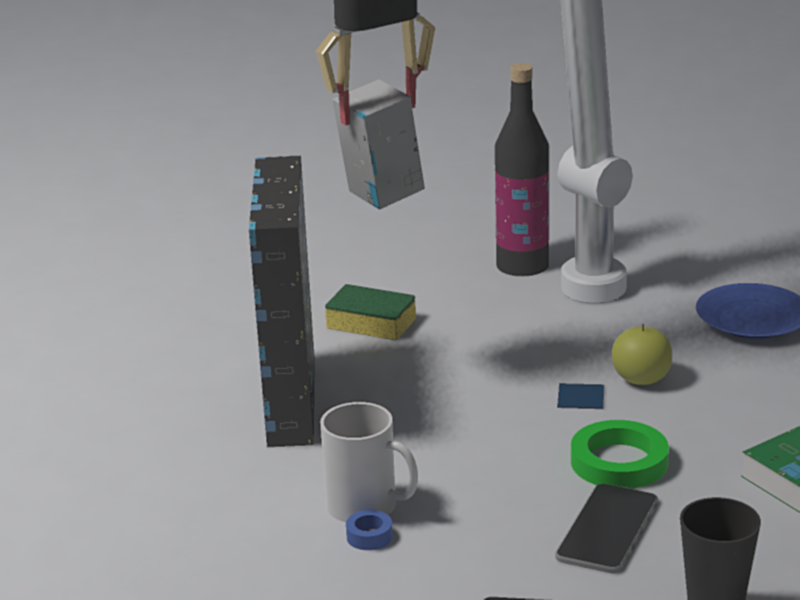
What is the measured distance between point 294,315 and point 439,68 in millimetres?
1310

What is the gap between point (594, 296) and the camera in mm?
2513

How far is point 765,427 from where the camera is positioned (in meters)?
2.223

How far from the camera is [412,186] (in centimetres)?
221.8

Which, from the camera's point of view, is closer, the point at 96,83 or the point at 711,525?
the point at 711,525

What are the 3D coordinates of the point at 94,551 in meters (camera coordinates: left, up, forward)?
(0.340, -0.280, 2.045)

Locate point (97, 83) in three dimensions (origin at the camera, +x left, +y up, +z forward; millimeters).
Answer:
(553, 396, 3356)

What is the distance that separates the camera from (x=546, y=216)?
258.0 centimetres

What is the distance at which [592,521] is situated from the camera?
6.713 ft

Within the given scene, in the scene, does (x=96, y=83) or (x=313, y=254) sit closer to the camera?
(x=313, y=254)

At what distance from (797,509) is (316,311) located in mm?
765

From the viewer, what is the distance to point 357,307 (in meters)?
2.460

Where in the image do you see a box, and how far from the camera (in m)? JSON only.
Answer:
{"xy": [282, 300], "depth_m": 2.131}

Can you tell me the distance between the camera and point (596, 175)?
243.2 centimetres

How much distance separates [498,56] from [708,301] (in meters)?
1.053

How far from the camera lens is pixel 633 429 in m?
2.185

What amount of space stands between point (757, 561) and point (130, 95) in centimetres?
170.4

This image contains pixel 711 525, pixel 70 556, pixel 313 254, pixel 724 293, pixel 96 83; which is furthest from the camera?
pixel 96 83
